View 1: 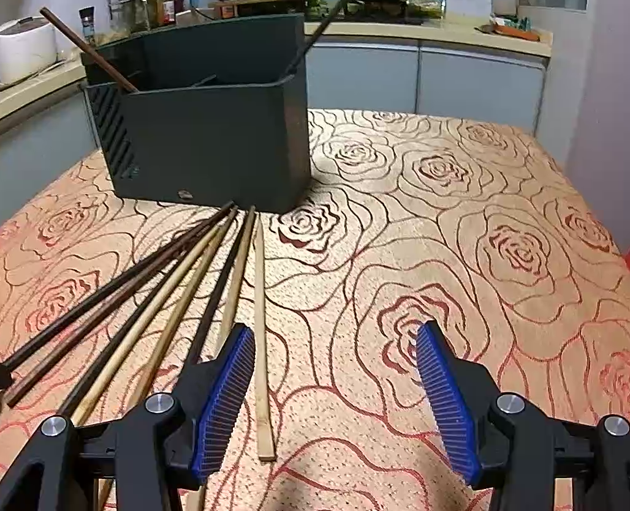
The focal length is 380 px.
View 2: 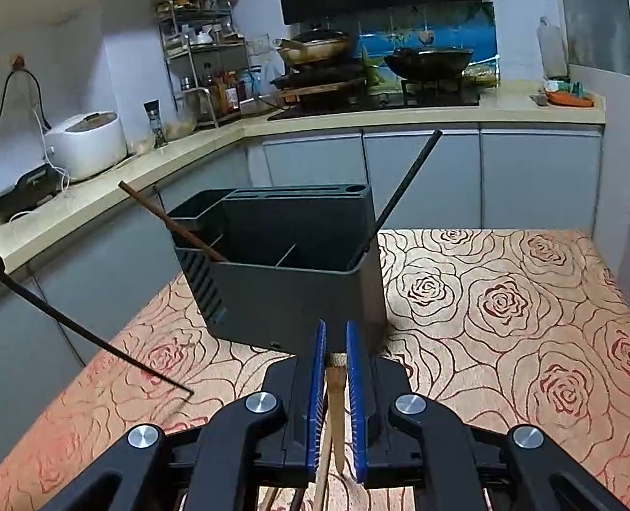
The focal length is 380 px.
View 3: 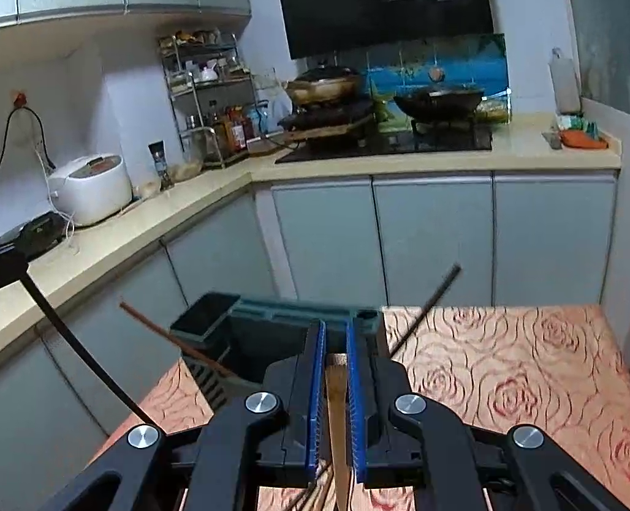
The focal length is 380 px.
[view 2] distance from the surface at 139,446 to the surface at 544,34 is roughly one hundred sixty-three centimetres
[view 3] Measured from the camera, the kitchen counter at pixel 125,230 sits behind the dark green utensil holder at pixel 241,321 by fifty-nine centimetres.
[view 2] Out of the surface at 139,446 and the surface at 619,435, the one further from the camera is the surface at 619,435.
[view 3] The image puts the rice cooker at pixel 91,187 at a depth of one hundred three centimetres.
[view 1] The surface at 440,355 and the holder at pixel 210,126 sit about twenty-six centimetres from each other.
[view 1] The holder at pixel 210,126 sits twenty-nine centimetres from the camera.
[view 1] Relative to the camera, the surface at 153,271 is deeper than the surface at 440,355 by seventeen centimetres.
